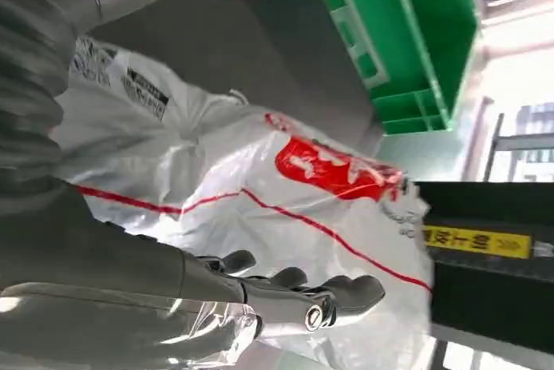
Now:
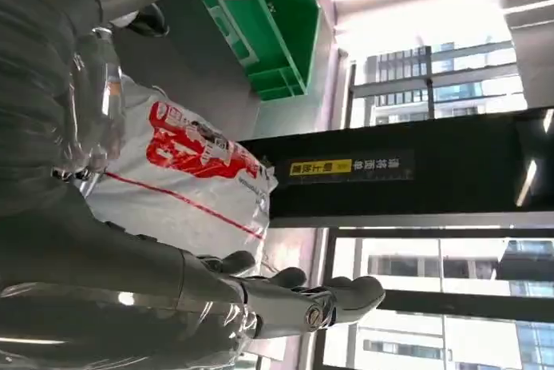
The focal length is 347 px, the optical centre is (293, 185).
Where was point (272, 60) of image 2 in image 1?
[408, 81]
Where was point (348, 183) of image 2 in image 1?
[519, 279]
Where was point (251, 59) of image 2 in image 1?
[379, 79]
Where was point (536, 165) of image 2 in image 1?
out of view
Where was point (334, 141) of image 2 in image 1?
[491, 200]
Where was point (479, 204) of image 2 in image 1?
out of view
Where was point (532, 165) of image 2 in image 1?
out of view
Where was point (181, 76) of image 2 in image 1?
[279, 86]
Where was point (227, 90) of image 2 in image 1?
[342, 114]
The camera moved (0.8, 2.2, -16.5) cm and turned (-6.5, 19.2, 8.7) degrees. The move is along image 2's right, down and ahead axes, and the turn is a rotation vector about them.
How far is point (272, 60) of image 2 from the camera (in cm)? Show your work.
Match in image 1: (408, 81)
Lens distortion: small
Without the rotation = (408, 81) rotated by (6.5, -19.2, -8.7) degrees = (271, 34)
Disparity in y = 34 - 60 = -26 px
Pixels from centre = 34 - 185 = -151 px
Depth = (focal length × move down - pixels from centre × move ahead) / disparity = (347 × 2.2 - (-151) × (-16.5)) / (-26) = (763.4 - 2491.5) / (-26) = -1728.1 / (-26) = 66.5 cm
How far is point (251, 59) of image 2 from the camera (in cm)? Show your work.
Match in image 1: (379, 79)
Lens distortion: small
Without the rotation = (379, 79) rotated by (6.5, -19.2, -8.7) degrees = (242, 33)
Disparity in y = 33 - 59 = -26 px
Pixels from centre = 33 - 185 = -152 px
Depth = (focal length × move down - pixels from centre × move ahead) / disparity = (347 × 2.2 - (-152) × (-16.5)) / (-26) = (763.4 - 2508) / (-26) = -1744.6 / (-26) = 67.1 cm
